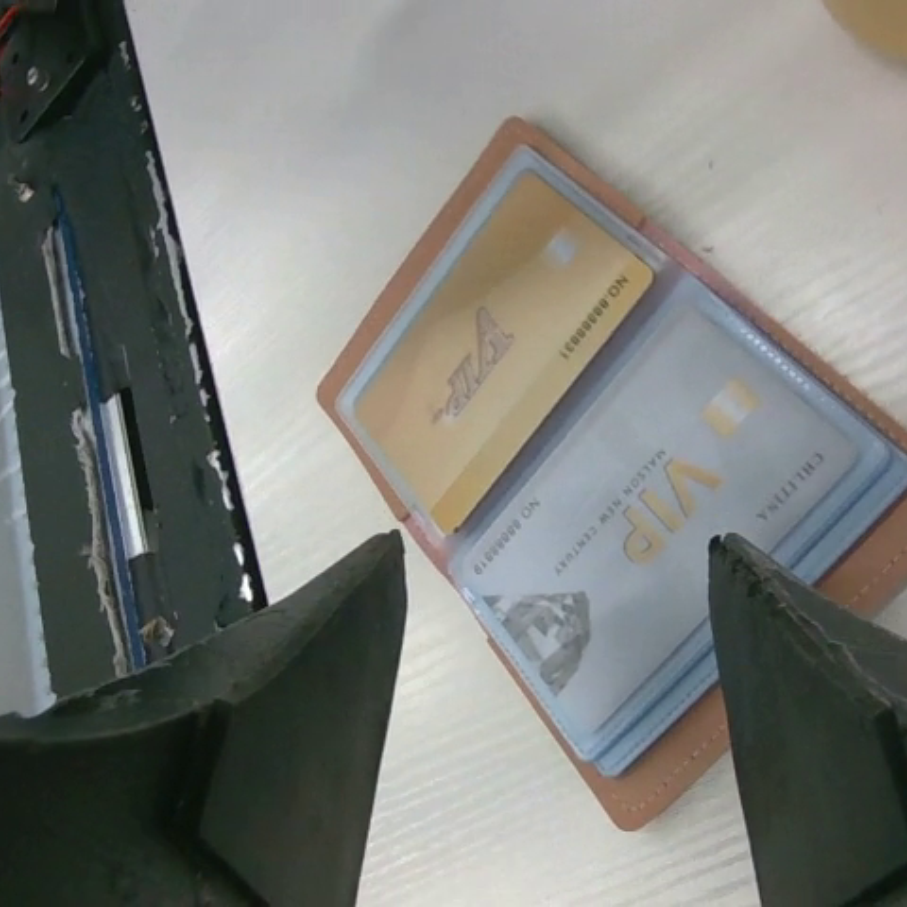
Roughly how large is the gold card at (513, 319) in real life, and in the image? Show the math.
Real span ≈ 8.6 cm
Edge pixels: (395, 470), (593, 219)
Span in the image = √((593 - 395)² + (470 - 219)²) = 320 px
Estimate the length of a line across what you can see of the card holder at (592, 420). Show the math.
Real span ≈ 10.0 cm
Edge pixels: (455, 587), (755, 307)
Span in the image = √((755 - 455)² + (587 - 307)²) = 410 px
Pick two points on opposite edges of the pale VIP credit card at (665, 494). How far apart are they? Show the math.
Real span ≈ 9.1 cm
Edge pixels: (521, 670), (771, 367)
Span in the image = √((771 - 521)² + (670 - 367)²) = 393 px
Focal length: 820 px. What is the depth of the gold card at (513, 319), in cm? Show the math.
Depth = focal length · real span / span in the image = 820 · 8.6 / 320 = 22.0 cm
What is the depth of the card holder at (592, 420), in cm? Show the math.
Depth = focal length · real span / span in the image = 820 · 10.0 / 410 = 20.0 cm
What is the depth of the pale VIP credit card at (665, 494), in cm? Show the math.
Depth = focal length · real span / span in the image = 820 · 9.1 / 393 = 19.0 cm
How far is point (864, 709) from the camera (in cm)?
7.5
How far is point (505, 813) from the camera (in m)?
0.202
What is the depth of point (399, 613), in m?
0.145
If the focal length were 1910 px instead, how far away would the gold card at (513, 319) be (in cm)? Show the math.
Depth = focal length · real span / span in the image = 1910 · 8.6 / 320 = 51.3 cm
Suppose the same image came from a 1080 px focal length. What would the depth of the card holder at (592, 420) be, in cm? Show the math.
Depth = focal length · real span / span in the image = 1080 · 10.0 / 410 = 26.3 cm
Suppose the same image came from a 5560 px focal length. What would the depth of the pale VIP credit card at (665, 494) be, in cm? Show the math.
Depth = focal length · real span / span in the image = 5560 · 9.1 / 393 = 128.7 cm
